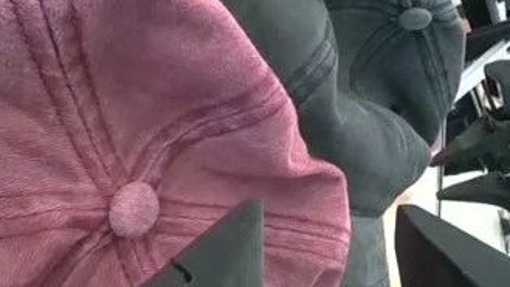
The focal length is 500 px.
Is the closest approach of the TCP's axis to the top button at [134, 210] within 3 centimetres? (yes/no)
no
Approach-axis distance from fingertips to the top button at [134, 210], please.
The top button at [134, 210]: 2.6 centimetres.
